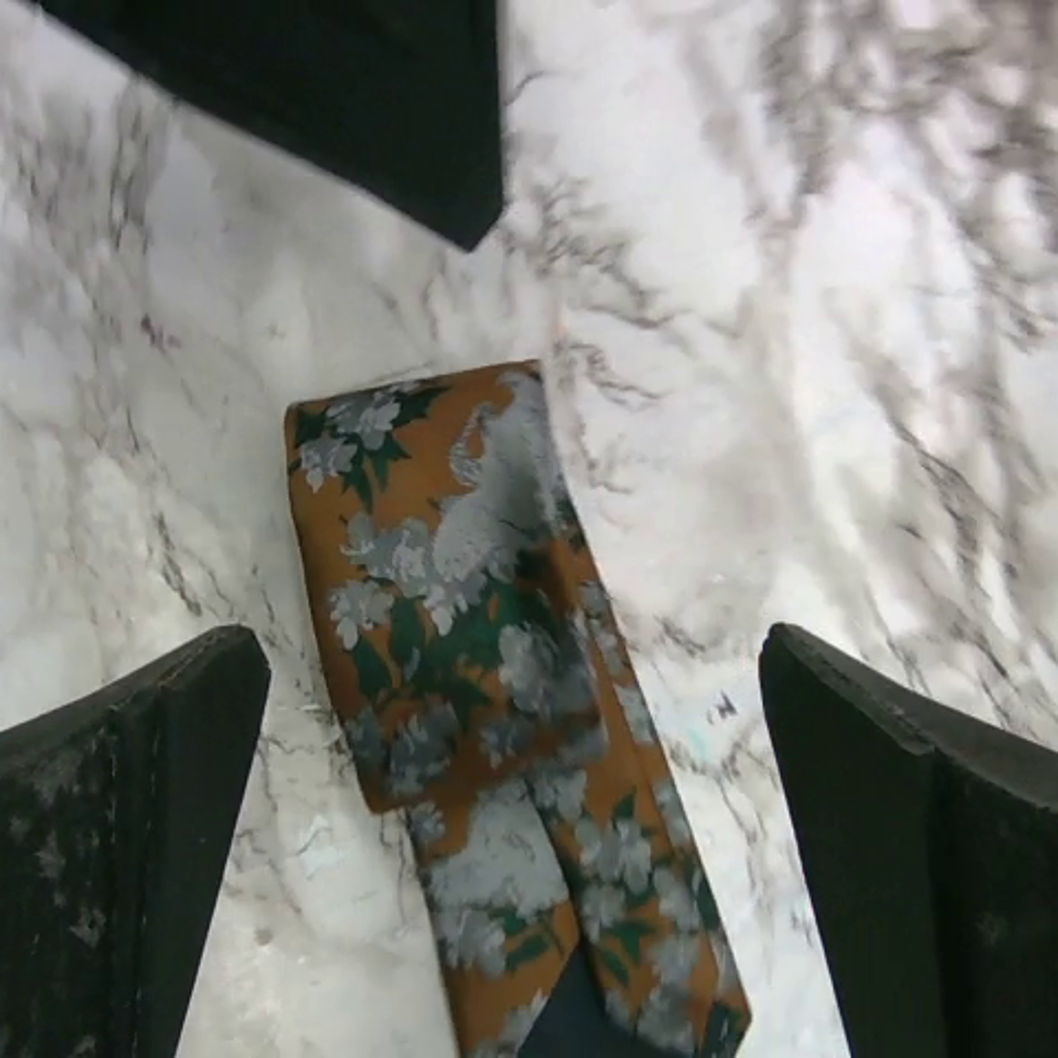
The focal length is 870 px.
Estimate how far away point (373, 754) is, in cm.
18.9
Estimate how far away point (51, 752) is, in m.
0.090
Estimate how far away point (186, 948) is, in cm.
11.7
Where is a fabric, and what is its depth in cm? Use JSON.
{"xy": [448, 560], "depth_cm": 19.4}
